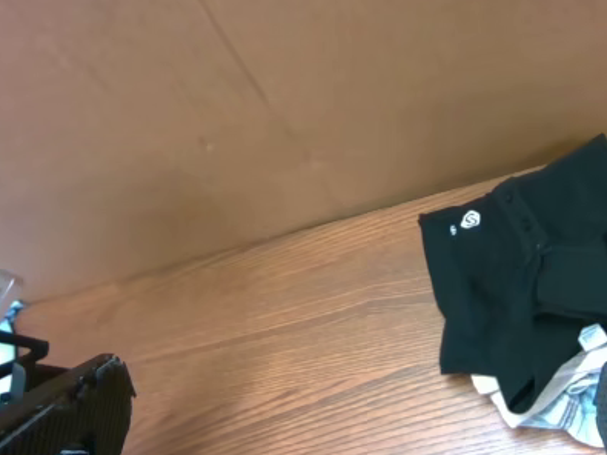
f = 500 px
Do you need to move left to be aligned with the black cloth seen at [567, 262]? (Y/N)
N

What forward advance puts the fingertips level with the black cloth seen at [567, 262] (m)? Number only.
0.332

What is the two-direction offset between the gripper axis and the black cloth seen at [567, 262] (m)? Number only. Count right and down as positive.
[0.191, 0.177]

